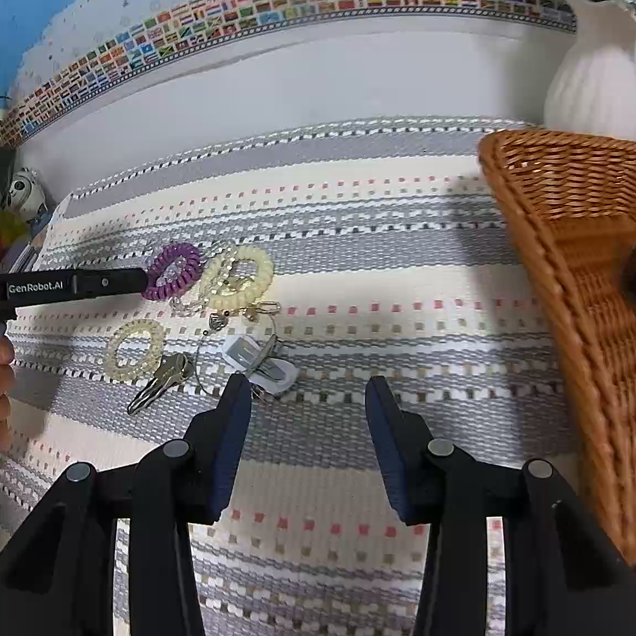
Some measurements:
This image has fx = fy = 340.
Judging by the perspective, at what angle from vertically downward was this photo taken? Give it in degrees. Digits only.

33

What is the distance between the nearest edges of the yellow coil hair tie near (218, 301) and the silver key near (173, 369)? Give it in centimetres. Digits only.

3.9

